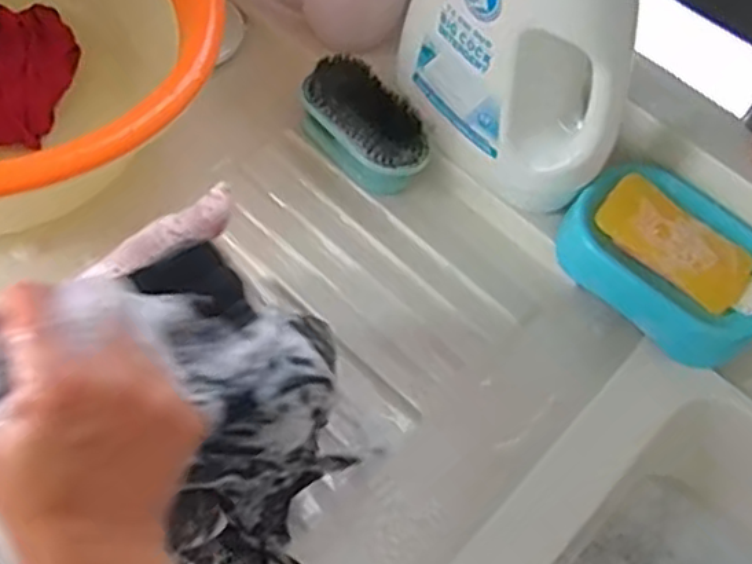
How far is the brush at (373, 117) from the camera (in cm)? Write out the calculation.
Edges: (307, 75), (416, 177)
Real size across the view ~ 11.3 cm
Apparent size = sqrt((416 - 307)**2 + (177 - 75)**2) = 149 px
Focal length ~ 830 px
Distance = focal length * real size / apparent size = 830 * 11.3 / 149 = 62.9 cm
